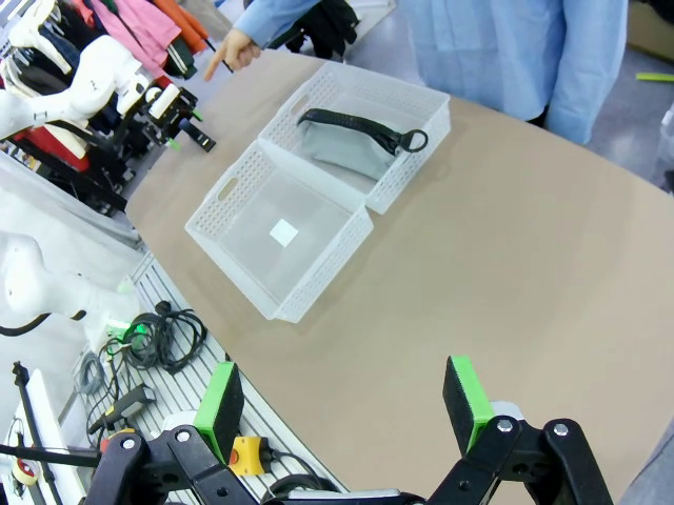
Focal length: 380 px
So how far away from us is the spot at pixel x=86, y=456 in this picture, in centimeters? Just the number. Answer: 57.6
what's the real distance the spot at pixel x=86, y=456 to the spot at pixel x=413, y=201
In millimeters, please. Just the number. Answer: 785
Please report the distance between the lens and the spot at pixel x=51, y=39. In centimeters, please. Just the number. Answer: 118.0
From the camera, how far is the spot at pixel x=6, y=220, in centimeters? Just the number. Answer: 125.6
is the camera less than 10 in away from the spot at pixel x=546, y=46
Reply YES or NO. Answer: NO
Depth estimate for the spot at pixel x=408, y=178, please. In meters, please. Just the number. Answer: 0.579
